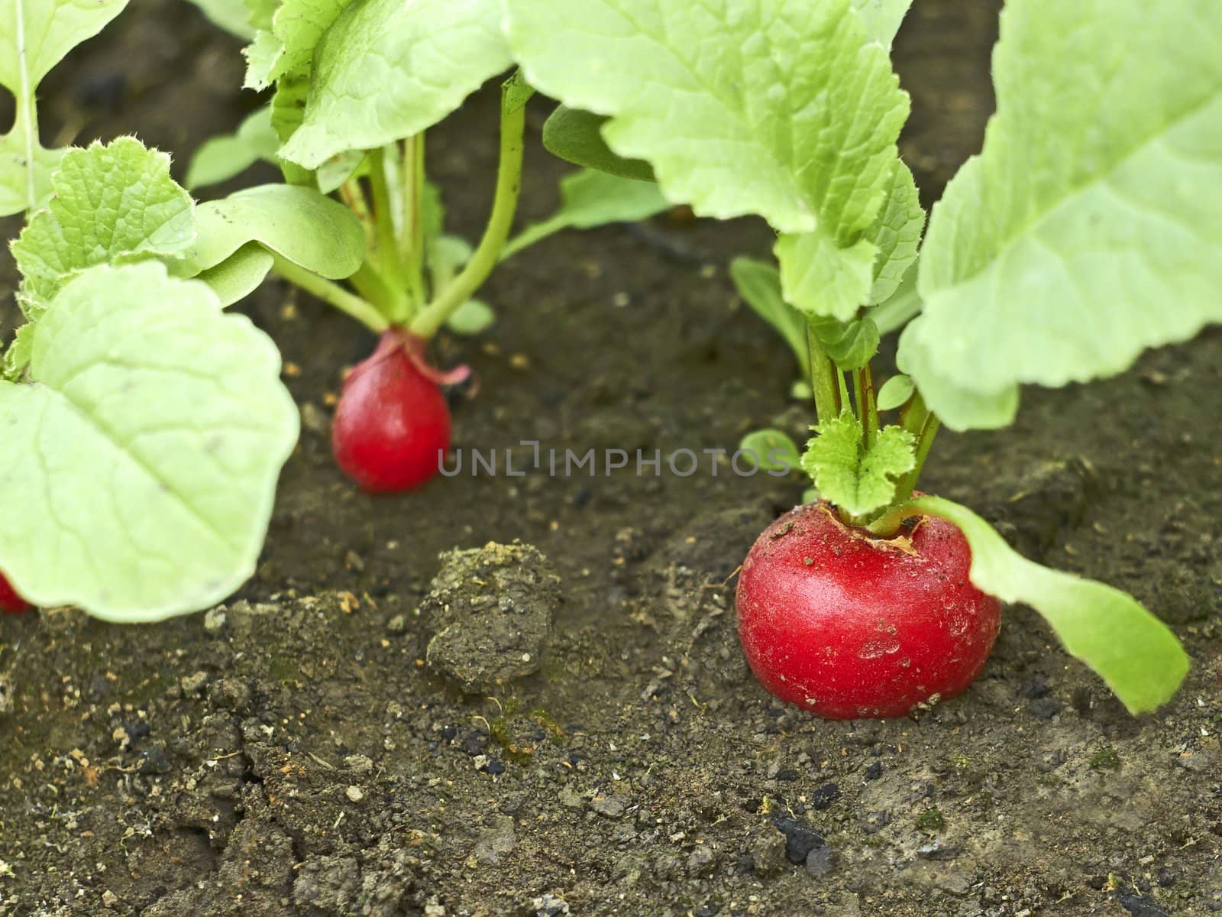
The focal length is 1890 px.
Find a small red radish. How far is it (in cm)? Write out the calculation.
Position in the image: (861, 615)
Edges: (737, 598), (996, 633)
Size in the image = √((996 - 737)² + (633 - 598)²) = 261 px
Physical size ≈ 3.1 cm
Depth = focal length × physical size / size in the image = 1890 × 3.1 / 261 = 22.4 cm
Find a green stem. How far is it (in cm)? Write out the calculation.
Position in the image: (494, 220)
Edges: (431, 335), (521, 91)
Size in the image = √((521 - 431)² + (335 - 91)²) = 260 px
Physical size ≈ 3.7 cm
Depth = focal length × physical size / size in the image = 1890 × 3.7 / 260 = 26.9 cm
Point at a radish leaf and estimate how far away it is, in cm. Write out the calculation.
Position in the image: (1077, 614)
Edges: (918, 499), (1177, 688)
Size in the image = √((1177 - 918)² + (688 - 499)²) = 321 px
Physical size ≈ 3.4 cm
Depth = focal length × physical size / size in the image = 1890 × 3.4 / 321 = 20.0 cm
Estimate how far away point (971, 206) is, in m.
0.20
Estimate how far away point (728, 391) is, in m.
0.30
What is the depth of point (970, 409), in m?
0.20
